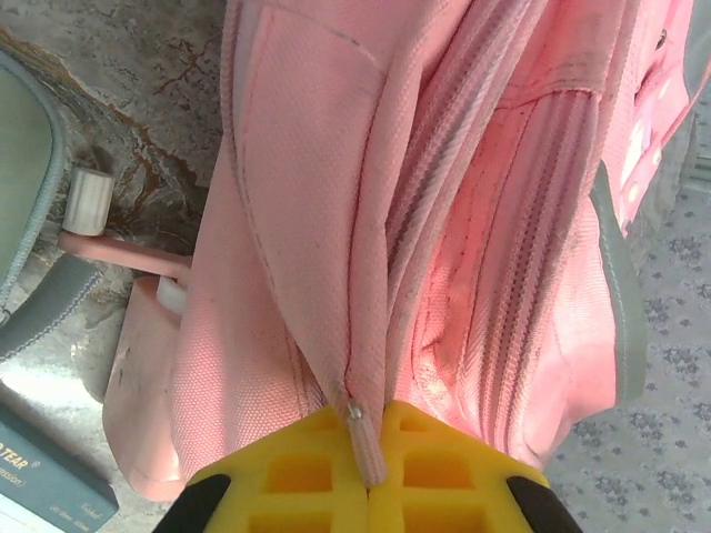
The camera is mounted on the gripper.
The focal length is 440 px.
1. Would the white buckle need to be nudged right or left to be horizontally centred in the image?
Right.
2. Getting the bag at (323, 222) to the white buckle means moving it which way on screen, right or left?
Left.
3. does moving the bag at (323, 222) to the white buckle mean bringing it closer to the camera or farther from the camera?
Farther.
